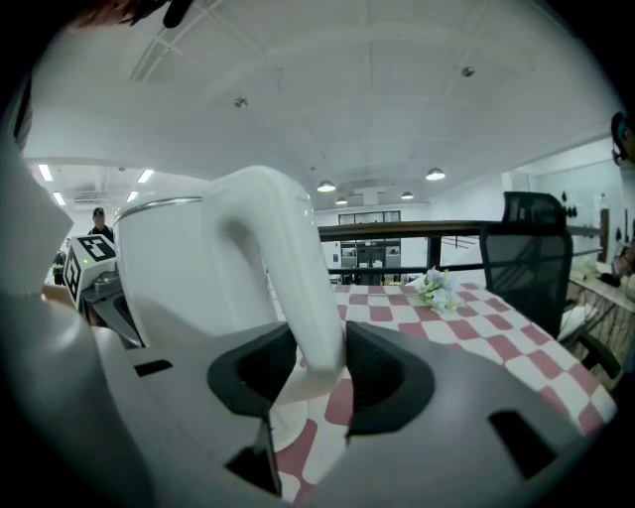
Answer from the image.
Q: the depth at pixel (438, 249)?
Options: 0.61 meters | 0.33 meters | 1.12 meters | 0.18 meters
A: 0.61 meters
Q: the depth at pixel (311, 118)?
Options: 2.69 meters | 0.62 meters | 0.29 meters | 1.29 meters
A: 2.69 meters
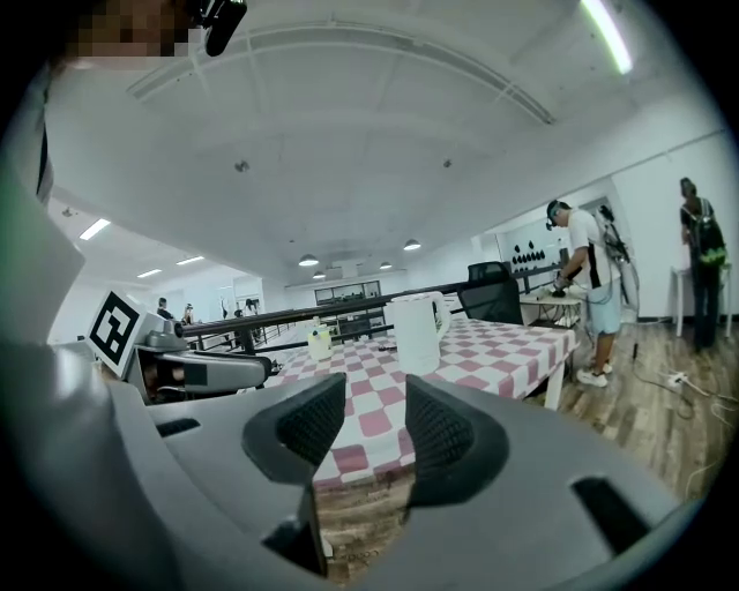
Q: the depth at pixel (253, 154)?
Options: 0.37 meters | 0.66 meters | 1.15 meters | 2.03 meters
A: 2.03 meters
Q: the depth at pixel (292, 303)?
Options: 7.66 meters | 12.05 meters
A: 7.66 meters
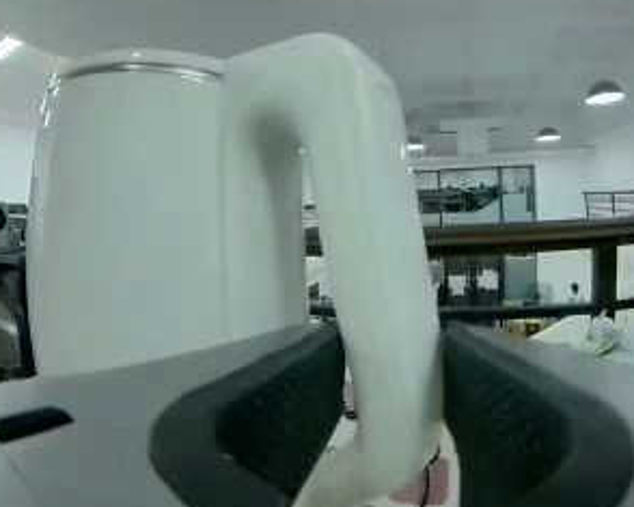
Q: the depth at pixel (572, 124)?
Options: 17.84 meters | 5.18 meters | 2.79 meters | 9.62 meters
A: 5.18 meters
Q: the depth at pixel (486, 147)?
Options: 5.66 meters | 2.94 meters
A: 5.66 meters
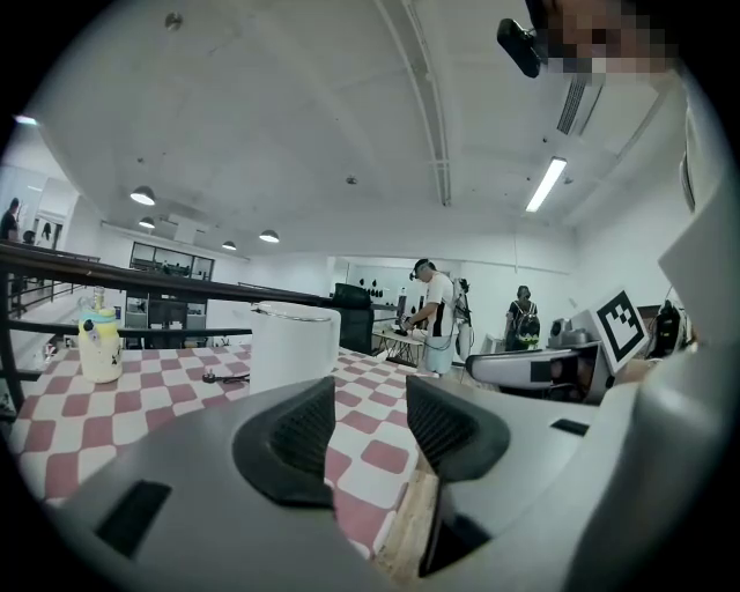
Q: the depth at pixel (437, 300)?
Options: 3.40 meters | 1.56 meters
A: 1.56 meters
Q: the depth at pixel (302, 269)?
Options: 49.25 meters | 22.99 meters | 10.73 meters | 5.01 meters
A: 5.01 meters
